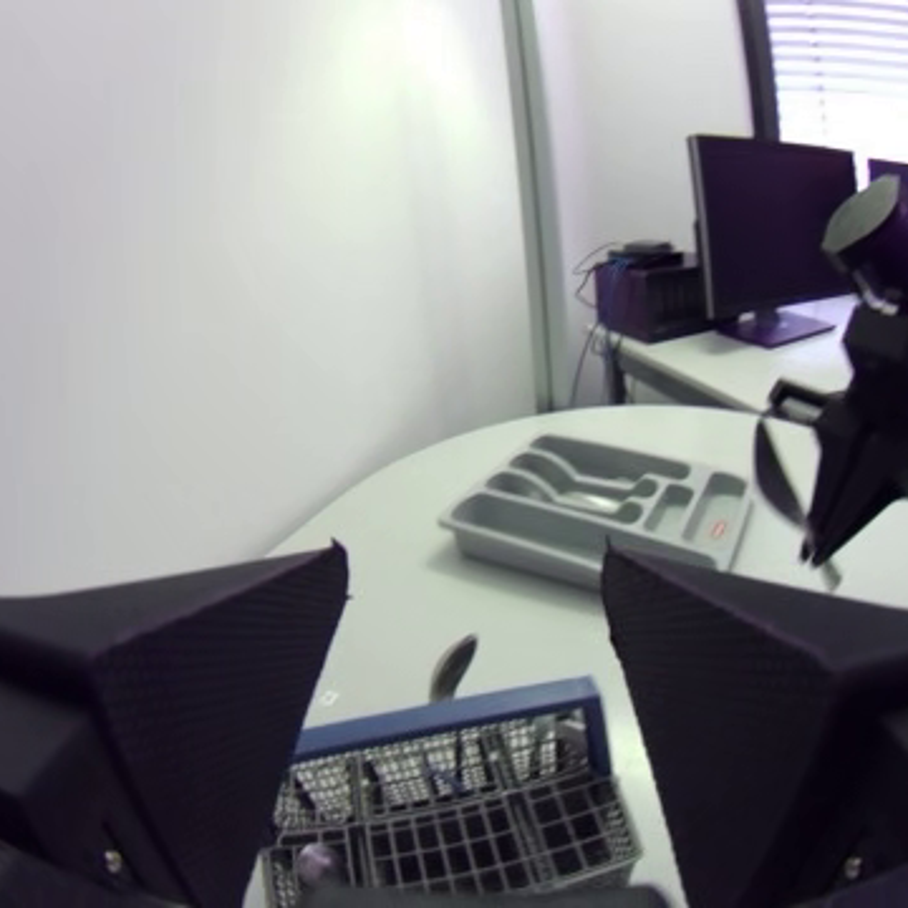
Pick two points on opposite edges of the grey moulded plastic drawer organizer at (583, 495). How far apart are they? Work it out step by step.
Physical size: about 35.6 cm
Edges: (475, 489), (734, 545)
Apparent size = sqrt((734 - 475)^2 + (545 - 489)^2) = 265 px
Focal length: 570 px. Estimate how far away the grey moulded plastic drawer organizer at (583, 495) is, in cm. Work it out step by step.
Depth = focal length * physical size / apparent size = 570 * 35.6 / 265 = 76.6 cm
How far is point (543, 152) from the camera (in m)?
0.976
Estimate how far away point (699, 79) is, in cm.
182.2
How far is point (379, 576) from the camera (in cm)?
71.4
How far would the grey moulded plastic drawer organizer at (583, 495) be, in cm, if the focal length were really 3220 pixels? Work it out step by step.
Depth = focal length * physical size / apparent size = 3220 * 35.6 / 265 = 432.6 cm
